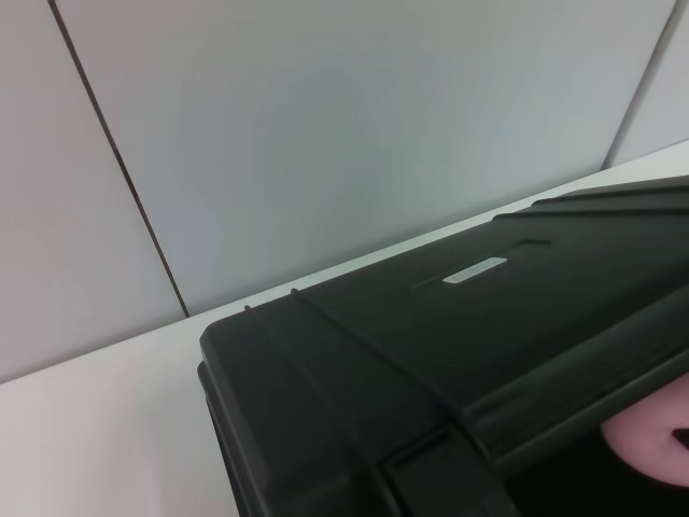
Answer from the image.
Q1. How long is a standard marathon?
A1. About 42.2 km

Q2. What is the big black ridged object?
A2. A hard plastic case

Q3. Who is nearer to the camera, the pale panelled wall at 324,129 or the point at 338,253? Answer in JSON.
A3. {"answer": "pale panelled wall at 324,129"}

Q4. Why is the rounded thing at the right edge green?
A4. It's pink, not green.

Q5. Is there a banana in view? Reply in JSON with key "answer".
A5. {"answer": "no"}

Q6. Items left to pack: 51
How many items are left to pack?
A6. 51 items

